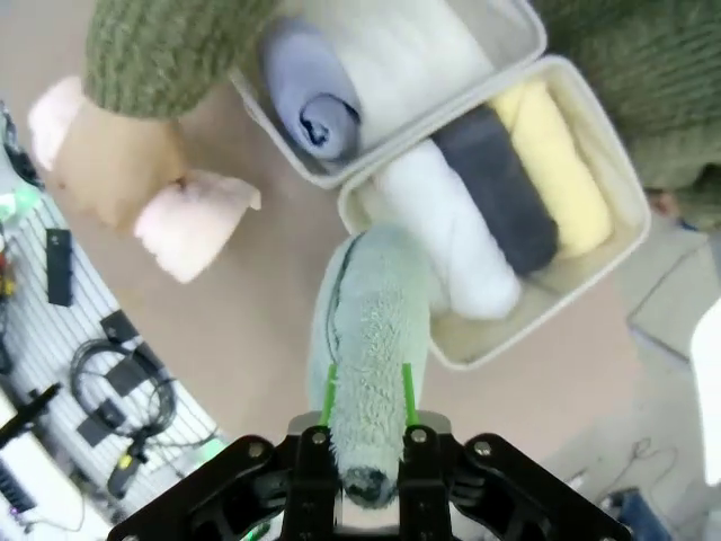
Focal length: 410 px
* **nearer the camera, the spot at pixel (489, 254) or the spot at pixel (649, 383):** spot at pixel (489, 254)
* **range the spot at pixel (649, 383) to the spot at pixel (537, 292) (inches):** 70.5
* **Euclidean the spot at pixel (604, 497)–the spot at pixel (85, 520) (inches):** 95.2
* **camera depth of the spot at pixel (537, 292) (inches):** 16.8
